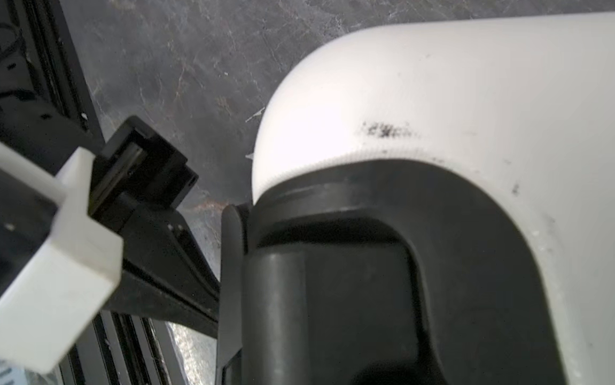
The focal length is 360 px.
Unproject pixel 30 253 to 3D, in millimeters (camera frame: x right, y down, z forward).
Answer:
(-65, 13, 82)

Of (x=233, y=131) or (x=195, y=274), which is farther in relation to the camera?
(x=233, y=131)

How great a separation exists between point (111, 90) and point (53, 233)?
0.373 meters

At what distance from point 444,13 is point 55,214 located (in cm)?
42.7

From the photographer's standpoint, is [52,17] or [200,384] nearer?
[200,384]

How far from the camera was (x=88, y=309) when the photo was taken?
9.0 cm

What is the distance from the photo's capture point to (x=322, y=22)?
411 millimetres

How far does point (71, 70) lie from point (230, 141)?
21.4 centimetres

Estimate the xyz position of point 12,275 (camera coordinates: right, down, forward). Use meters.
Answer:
(-0.069, 0.018, 0.081)

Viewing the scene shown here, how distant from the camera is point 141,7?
431 millimetres

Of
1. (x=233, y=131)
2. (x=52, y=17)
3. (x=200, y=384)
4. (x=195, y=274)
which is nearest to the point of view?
(x=195, y=274)

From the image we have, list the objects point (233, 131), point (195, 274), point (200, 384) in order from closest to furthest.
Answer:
point (195, 274), point (200, 384), point (233, 131)

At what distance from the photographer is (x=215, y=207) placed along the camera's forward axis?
1.177 ft

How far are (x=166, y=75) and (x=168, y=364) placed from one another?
0.935 feet

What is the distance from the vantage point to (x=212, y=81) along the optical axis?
0.398 meters

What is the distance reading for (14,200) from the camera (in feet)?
0.276

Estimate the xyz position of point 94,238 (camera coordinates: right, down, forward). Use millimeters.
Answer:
(-60, 12, 99)

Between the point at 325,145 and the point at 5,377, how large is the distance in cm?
40.7

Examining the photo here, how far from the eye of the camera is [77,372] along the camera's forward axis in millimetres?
324

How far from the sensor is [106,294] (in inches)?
3.57

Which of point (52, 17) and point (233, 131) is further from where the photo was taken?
point (52, 17)

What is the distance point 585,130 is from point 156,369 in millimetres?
364

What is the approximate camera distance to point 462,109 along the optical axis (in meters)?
0.086
